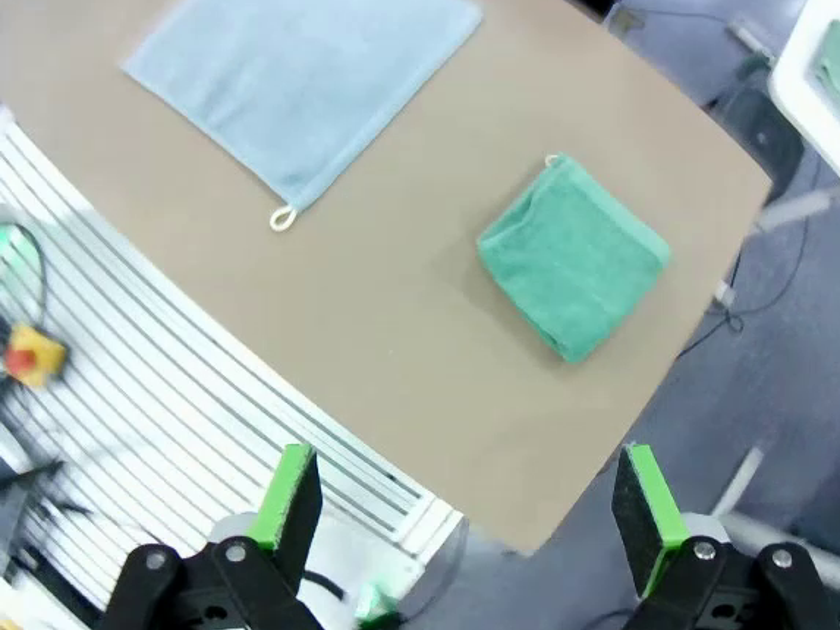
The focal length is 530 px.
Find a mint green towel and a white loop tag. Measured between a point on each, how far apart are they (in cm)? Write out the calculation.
Mint green towel: pixel (568, 254), depth: about 57.3 cm
White loop tag: pixel (282, 219), depth: about 55.7 cm
Offset across the image: about 31.7 cm
Depth offset = 57.3 - 55.7 = 1.6 cm
Distance = sqrt(offset across the image^2 + depth offset^2) = sqrt(31.7^2 + 1.6^2) = 31.7 cm
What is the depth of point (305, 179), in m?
0.563
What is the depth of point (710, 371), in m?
1.586
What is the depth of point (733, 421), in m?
1.588
